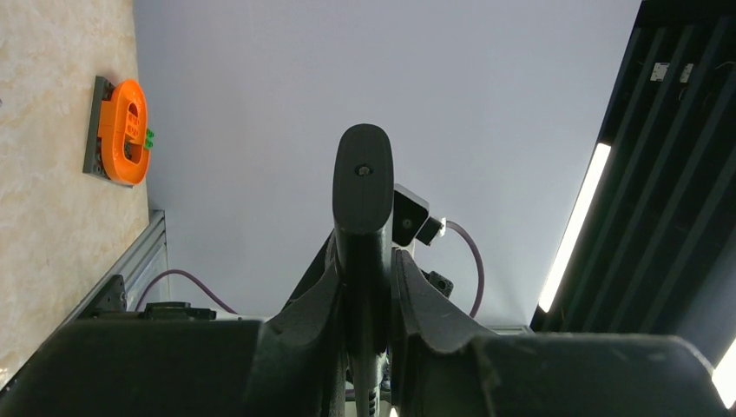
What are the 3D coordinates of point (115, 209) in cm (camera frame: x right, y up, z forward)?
(-38.9, -0.2, 55.7)

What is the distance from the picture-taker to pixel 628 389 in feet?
0.115

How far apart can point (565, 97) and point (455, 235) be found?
387 millimetres

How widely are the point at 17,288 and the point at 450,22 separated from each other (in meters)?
0.744

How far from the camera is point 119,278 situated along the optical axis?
22.29 inches

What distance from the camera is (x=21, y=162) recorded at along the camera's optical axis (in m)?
0.360

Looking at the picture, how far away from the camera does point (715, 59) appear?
2.066m

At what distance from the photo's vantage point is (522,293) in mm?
998

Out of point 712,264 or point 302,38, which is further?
point 712,264

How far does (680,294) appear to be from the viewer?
201.9 cm

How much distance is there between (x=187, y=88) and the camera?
674 millimetres

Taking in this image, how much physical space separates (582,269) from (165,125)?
106.53 inches

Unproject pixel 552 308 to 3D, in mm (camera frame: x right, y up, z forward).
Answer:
(1278, -718, 2671)

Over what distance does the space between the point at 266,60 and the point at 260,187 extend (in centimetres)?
24.5

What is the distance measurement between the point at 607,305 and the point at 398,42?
2485mm

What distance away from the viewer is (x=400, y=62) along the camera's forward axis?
0.721 metres

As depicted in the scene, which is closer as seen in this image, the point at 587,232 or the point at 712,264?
the point at 712,264

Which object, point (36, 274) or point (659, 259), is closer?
point (36, 274)

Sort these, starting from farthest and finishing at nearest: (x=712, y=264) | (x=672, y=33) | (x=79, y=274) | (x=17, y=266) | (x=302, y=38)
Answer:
(x=672, y=33)
(x=712, y=264)
(x=302, y=38)
(x=79, y=274)
(x=17, y=266)

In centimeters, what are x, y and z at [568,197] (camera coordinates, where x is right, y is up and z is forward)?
(47.1, 2.6, 90.6)

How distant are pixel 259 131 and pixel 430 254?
0.479 meters

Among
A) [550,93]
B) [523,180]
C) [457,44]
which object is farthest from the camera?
[523,180]

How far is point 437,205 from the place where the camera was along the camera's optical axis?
0.852 meters
